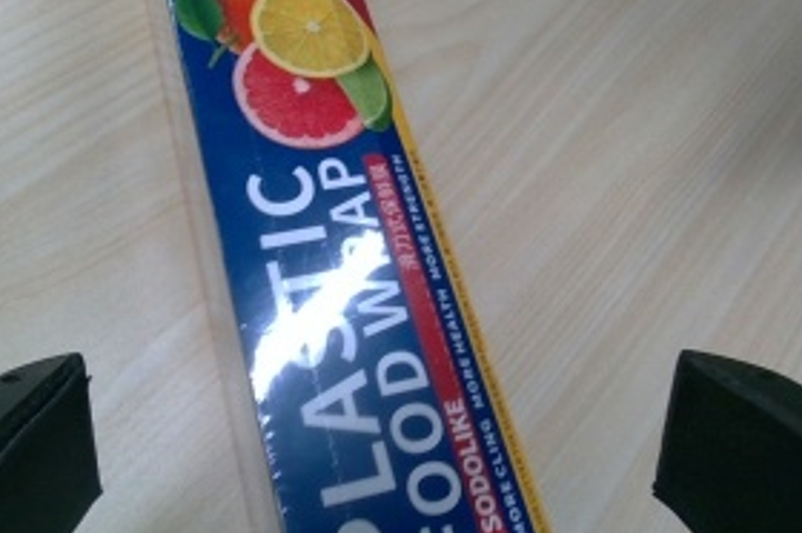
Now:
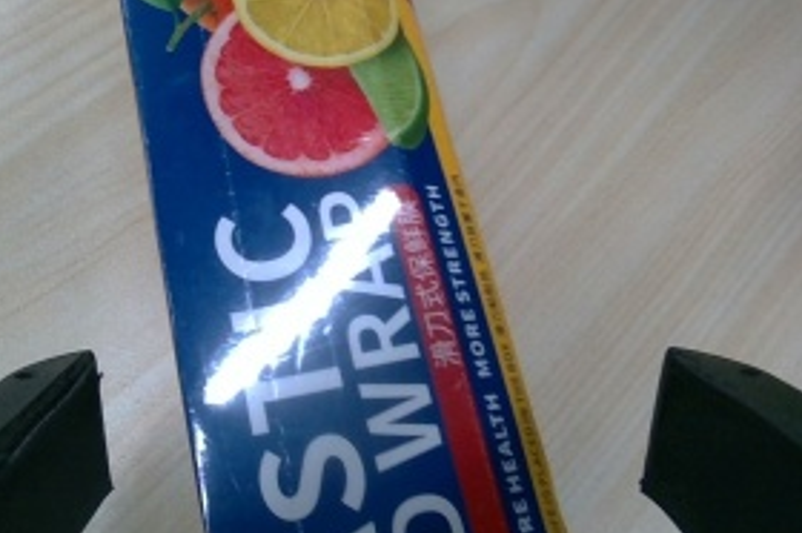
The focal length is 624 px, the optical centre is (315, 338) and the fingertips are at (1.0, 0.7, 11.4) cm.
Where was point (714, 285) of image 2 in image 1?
[624, 259]
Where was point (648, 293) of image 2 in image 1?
[572, 265]
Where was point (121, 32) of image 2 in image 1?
[159, 63]
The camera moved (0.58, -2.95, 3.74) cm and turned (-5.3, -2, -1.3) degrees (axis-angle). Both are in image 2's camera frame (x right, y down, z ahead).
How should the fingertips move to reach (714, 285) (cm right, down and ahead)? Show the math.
Same point in image 1: (624, 259)
Lens distortion: small
With the camera's turn undone = (624, 259) rotated by (5.3, 2, 1.3) degrees = (659, 205)
Shift in y = 205 - 285 = -80 px
Pixels from centre = 205 - 338 = -133 px
Depth = (focal length · move down - pixels from centre · move ahead) / shift = (624 · (-2.95) - (-133) · 3.74) / (-80) = (-1840.8 - (-497.42)) / (-80) = -1343.38 / (-80) = 16.8 cm
Right of the camera ≈ 10.9 cm
Down from the camera ≈ -1.5 cm
From the fingertips = (right, down, depth) - fingertips = (10.9, -1.5, 16.8) - (1.0, 0.7, 11.4) = (9.9, -2.2, 5.4) cm
If I closed now, would that point be between the fingertips? no
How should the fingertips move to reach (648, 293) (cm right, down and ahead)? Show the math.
Same point in image 1: (572, 265)
Lens distortion: small
With the camera's turn undone = (572, 265) rotated by (5.3, 2, 1.3) degrees = (604, 210)
Shift in y = 210 - 293 = -83 px
Pixels from centre = 210 - 338 = -128 px
Depth = (focal length · move down - pixels from centre · move ahead) / shift = (624 · (-2.95) - (-128) · 3.74) / (-83) = (-1840.8 - (-478.72)) / (-83) = -1362.08 / (-83) = 16.4 cm
Right of the camera = (x - centre x) · depth / focal length = (648 - 315) · 16.4 / 624 = 8.8 cm
Down from the camera = (y - centre y) · depth / focal length = (293 - 338) · 16.4 / 624 = -1.2 cm
From the fingertips = (right, down, depth) - fingertips = (8.8, -1.2, 16.4) - (1.0, 0.7, 11.4) = (7.8, -1.9, 5.0) cm
If I closed now, would that point be between the fingertips? no
